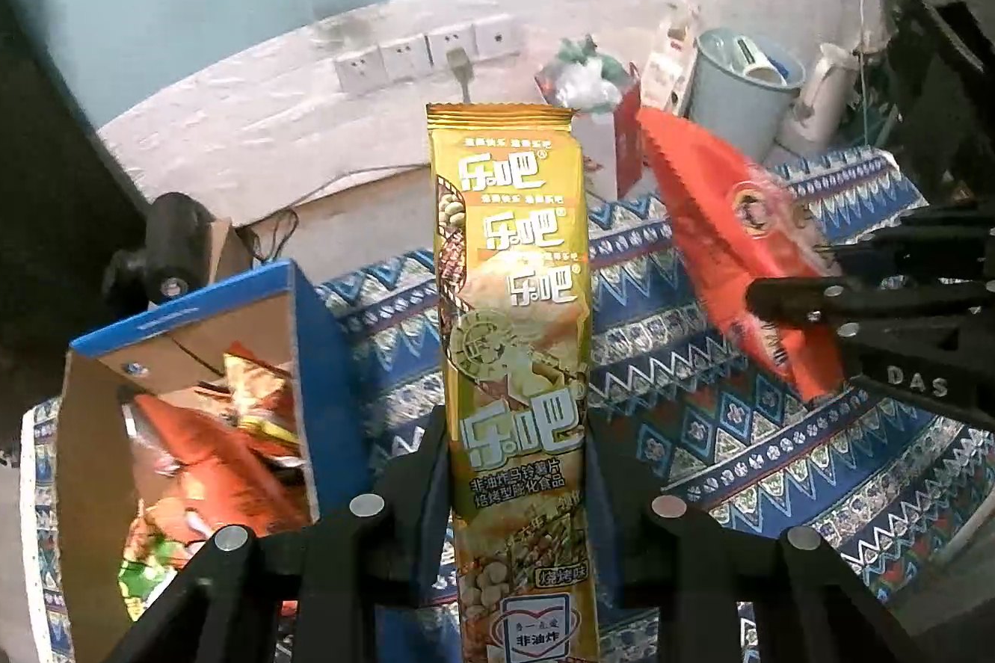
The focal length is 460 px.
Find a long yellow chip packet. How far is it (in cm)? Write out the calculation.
Pixel: (517, 321)
Edge pixels: (445, 438), (585, 430)
Apparent size = sqrt((585 - 445)**2 + (438 - 430)**2) = 140 px
Real size ~ 3.2 cm
Distance from the camera = focal length * real size / apparent size = 460 * 3.2 / 140 = 10.5 cm
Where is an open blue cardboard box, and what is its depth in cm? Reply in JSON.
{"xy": [323, 343], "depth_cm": 27.1}
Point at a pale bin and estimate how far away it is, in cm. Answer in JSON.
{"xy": [734, 89], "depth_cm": 71.7}
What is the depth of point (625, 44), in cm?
80.8
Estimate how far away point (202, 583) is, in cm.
5.0
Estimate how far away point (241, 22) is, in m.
0.548
